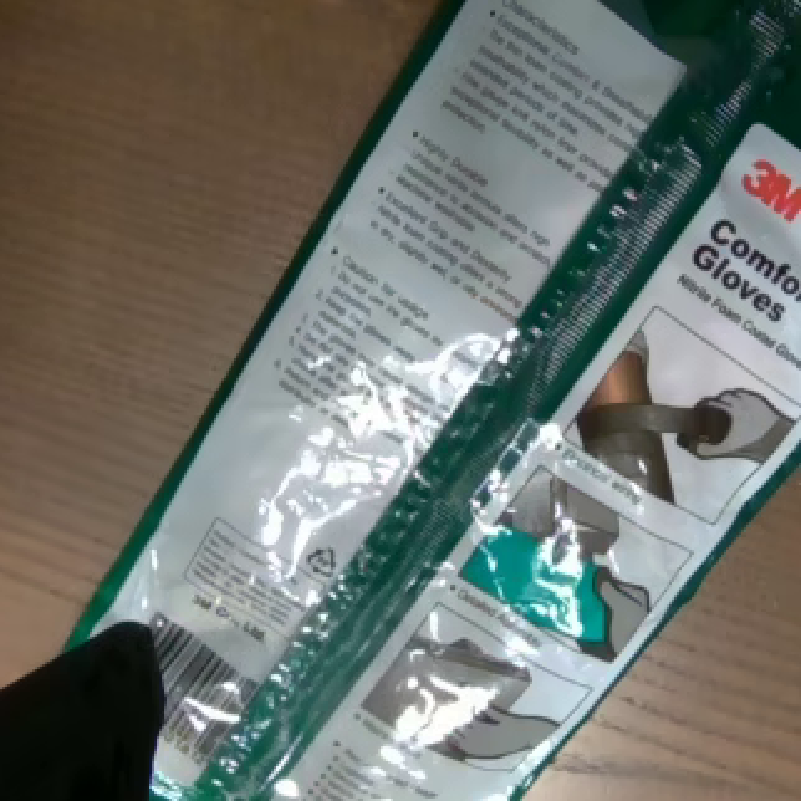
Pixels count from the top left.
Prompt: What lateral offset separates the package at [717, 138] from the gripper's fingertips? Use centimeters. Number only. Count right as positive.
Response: 5.0

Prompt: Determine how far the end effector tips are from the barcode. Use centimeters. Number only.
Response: 16.0

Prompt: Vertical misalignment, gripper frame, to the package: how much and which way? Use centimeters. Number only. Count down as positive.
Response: -4.3

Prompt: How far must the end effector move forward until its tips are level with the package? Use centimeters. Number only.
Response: 11.4

